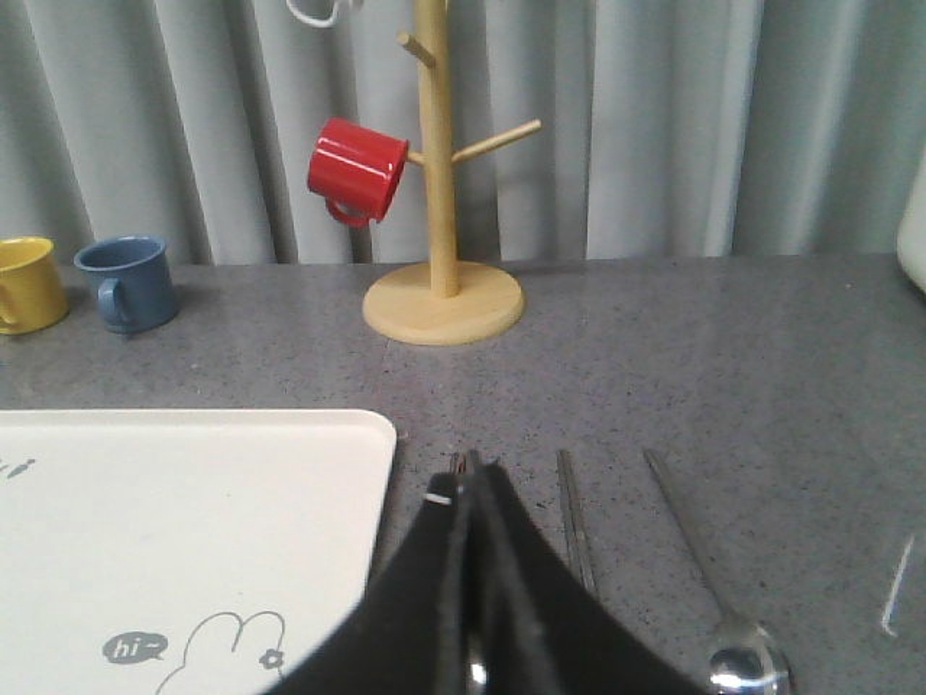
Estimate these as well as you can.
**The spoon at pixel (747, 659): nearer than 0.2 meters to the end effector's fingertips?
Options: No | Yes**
No

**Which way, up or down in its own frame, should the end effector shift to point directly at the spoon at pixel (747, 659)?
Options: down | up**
down

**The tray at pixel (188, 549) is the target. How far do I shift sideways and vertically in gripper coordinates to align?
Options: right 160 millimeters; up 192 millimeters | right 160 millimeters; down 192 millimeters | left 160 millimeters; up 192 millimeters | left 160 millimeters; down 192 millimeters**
left 160 millimeters; down 192 millimeters

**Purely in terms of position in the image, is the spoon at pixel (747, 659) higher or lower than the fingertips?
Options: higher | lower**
lower

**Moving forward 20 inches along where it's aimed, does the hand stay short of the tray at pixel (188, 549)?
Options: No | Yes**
No

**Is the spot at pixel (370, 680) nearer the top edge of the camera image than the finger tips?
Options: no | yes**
no

